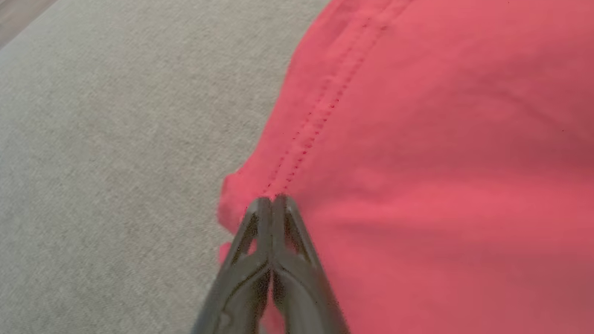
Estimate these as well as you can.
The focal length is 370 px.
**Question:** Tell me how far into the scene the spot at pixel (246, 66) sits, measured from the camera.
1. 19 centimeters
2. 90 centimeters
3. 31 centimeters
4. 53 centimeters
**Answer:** 1.

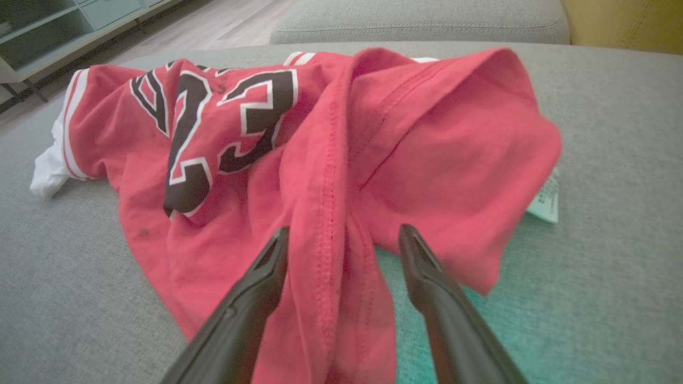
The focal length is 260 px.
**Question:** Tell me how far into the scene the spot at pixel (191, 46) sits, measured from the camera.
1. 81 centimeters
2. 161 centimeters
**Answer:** 2.

